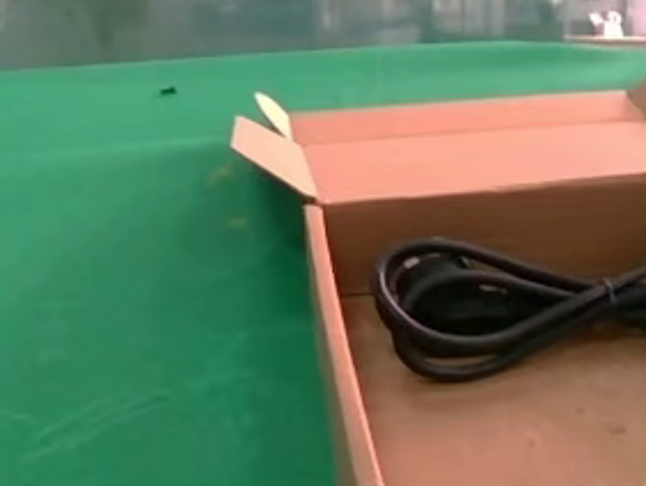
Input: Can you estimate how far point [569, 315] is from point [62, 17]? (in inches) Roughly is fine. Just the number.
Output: 116
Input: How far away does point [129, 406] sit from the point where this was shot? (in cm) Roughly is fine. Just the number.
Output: 39
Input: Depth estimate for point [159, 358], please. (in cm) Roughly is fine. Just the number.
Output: 42
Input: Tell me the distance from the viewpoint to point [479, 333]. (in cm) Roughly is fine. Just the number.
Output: 41
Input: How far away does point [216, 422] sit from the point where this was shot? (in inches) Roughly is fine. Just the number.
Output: 15
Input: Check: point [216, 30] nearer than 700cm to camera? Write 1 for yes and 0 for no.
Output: 1
